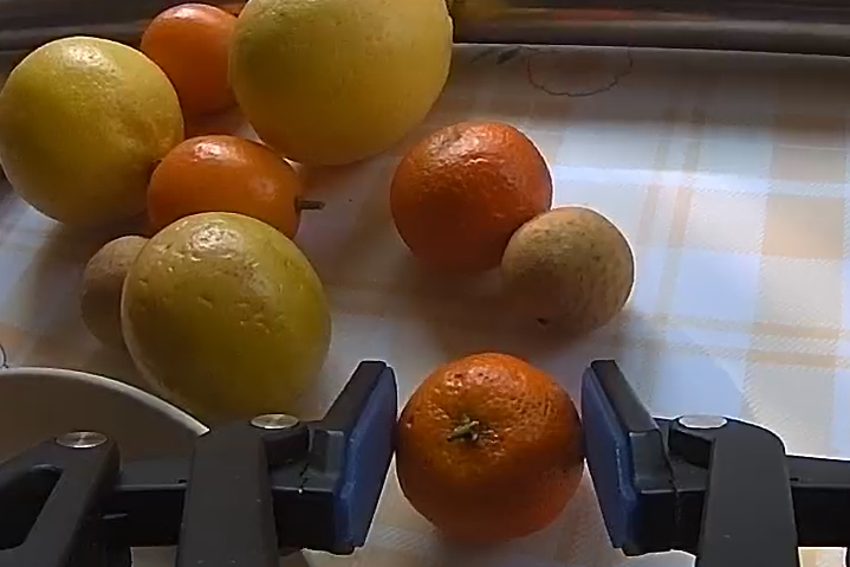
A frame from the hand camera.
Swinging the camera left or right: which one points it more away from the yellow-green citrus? right
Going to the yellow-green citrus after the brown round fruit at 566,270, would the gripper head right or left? left
